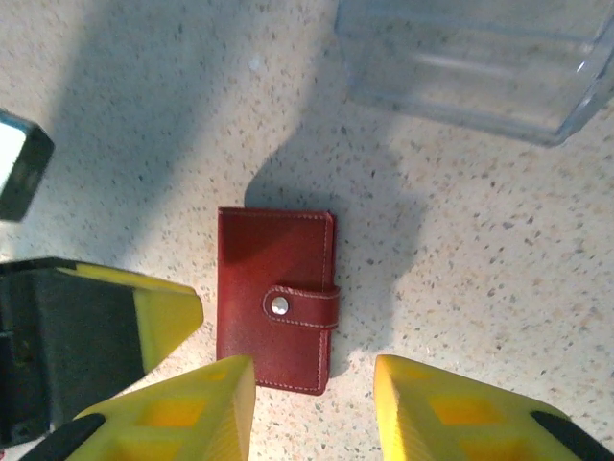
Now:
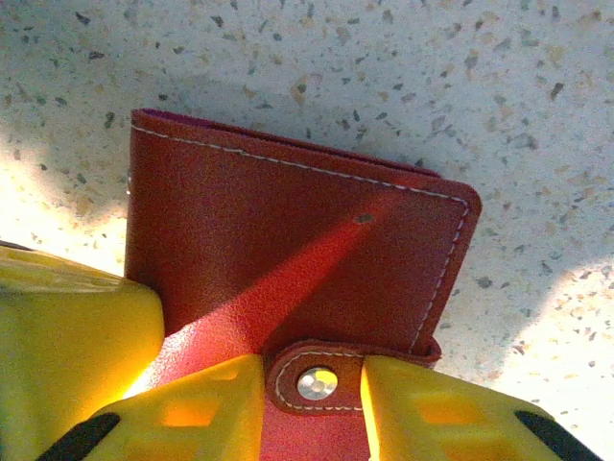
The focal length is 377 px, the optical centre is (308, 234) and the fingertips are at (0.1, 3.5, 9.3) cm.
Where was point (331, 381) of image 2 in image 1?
[285, 304]
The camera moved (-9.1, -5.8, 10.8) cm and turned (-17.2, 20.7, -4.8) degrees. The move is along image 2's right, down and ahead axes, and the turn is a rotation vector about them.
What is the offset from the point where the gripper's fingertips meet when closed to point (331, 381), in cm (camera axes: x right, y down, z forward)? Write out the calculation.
Same point in image 1: (285, 304)
Lens distortion: small
Corrected for the turn = (285, 304) rotated by (17.2, -20.7, 4.8) degrees = (137, 181)
Parallax in y = 181 − 381 = -200 px
Pixels from centre = 181 − 234 = -53 px
Depth = (focal length × move down − pixels from centre × move ahead) / parallax = (377 × (-5.8) − (-53) × 10.8) / (-200) = (-2186.6 − (-572.4)) / (-200) = -1614.2 / (-200) = 8.1 cm
Right of the camera = (x − centre x) × depth / focal length = (331 − 308) × 8.1 / 377 = 0.5 cm
Down from the camera = (y − centre y) × depth / focal length = (381 − 234) × 8.1 / 377 = 3.2 cm
From the fingertips = (right, down, depth) − fingertips = (0.5, 3.2, 8.1) − (0.1, 3.5, 9.3) = (0.4, -0.3, -1.2) cm
Between the fingers? yes
